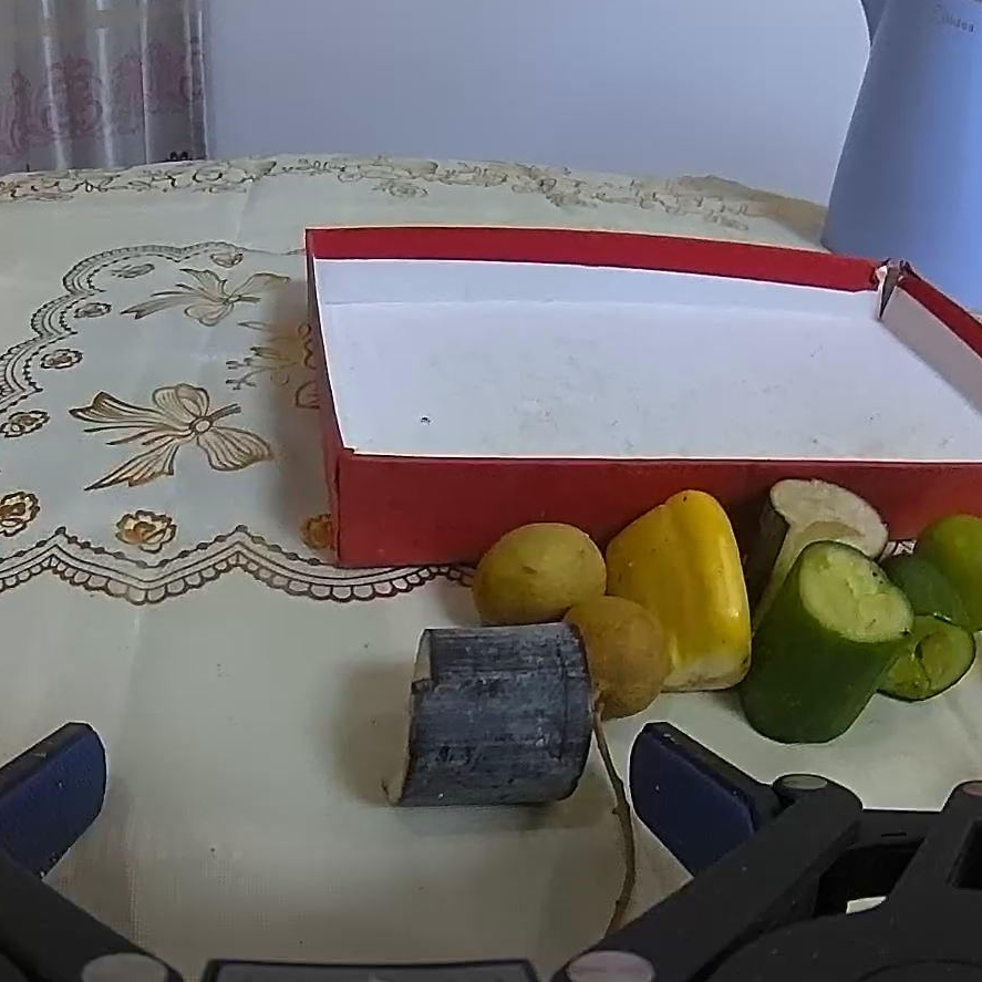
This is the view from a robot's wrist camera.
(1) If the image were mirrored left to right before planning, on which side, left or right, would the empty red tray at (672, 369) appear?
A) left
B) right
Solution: A)
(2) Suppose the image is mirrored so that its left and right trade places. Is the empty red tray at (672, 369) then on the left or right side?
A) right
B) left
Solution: B)
